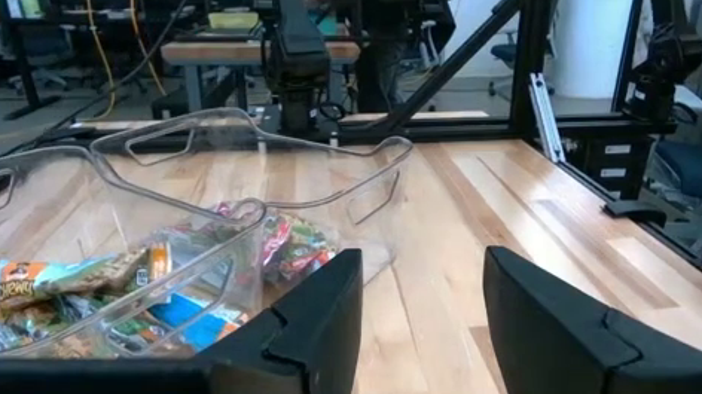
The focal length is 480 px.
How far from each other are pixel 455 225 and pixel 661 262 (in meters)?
0.197

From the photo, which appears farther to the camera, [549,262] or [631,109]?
[631,109]

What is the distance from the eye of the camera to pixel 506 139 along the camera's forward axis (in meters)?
0.783

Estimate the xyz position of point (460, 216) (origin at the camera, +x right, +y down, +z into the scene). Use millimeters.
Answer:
(121, 21, 527)

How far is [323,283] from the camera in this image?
0.283ft

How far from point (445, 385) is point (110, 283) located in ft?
0.767

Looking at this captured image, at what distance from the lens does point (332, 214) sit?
0.534 m

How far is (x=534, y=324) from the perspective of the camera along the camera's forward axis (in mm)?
77

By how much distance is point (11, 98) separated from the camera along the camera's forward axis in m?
4.284

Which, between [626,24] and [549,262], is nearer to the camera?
[549,262]

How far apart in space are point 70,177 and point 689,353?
719 mm

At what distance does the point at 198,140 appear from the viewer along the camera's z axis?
2.470ft

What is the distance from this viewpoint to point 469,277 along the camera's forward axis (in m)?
0.419

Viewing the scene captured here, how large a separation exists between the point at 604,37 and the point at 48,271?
3.698 meters

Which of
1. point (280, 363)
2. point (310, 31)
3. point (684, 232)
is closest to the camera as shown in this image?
point (280, 363)

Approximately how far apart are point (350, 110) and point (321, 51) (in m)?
0.184

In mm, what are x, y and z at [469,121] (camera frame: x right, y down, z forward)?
(202, -129, 806)

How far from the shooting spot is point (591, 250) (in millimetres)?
453

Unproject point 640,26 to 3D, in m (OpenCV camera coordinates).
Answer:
(1.839, -1.088, 2.903)

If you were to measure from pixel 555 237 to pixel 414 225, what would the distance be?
0.145 meters

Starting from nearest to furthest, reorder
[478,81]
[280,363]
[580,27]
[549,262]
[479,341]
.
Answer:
1. [280,363]
2. [479,341]
3. [549,262]
4. [580,27]
5. [478,81]

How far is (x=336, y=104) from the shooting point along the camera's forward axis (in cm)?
78.4

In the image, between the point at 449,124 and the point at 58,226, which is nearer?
the point at 58,226
